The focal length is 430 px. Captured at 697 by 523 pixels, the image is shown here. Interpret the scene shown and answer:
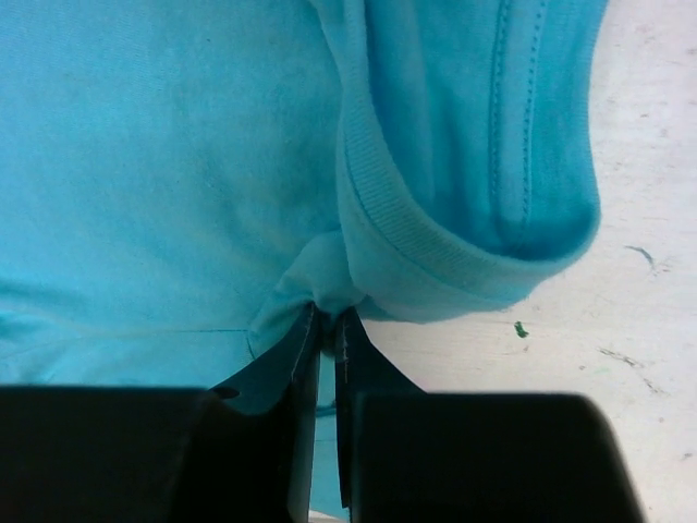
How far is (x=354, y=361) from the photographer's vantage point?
0.318ft

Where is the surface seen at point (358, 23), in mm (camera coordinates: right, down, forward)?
(2, -55, 95)

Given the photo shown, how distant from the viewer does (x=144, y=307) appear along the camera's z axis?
0.512ft

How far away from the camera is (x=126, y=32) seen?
0.106 meters

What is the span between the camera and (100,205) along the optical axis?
0.442 ft

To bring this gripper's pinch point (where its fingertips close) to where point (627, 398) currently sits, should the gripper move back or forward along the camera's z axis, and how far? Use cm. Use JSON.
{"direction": "forward", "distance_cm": 1.9}

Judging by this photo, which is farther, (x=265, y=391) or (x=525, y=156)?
(x=525, y=156)

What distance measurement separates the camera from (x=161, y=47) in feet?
0.351

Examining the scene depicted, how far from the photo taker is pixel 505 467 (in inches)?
1.23

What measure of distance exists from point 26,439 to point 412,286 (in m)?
0.101

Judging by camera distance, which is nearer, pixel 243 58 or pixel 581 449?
pixel 581 449

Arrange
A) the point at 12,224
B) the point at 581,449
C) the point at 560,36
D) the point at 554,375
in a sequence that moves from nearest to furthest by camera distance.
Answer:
the point at 581,449
the point at 560,36
the point at 12,224
the point at 554,375

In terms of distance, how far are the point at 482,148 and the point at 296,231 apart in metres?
0.060

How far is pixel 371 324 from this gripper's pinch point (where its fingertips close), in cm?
1.7

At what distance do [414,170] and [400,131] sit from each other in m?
0.012

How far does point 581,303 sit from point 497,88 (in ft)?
0.264

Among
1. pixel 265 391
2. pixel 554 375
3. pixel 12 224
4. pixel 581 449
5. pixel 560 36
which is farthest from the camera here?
pixel 554 375

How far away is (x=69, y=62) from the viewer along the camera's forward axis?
11.1cm

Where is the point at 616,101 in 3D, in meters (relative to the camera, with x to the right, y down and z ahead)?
(0.068, -0.042, 0.107)

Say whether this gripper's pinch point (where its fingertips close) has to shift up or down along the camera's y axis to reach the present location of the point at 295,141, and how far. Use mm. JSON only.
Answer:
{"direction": "up", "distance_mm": 52}

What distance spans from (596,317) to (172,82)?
6.00 inches

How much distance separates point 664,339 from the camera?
0.494 ft

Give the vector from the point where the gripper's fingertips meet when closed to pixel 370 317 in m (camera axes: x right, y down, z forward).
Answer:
(0.014, 0.001, 0.004)

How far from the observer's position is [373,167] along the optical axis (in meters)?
0.106

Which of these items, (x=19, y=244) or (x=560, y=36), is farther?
(x=19, y=244)

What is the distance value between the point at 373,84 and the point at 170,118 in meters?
0.057

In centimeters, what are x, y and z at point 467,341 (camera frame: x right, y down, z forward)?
(4.4, 2.7, 15.8)
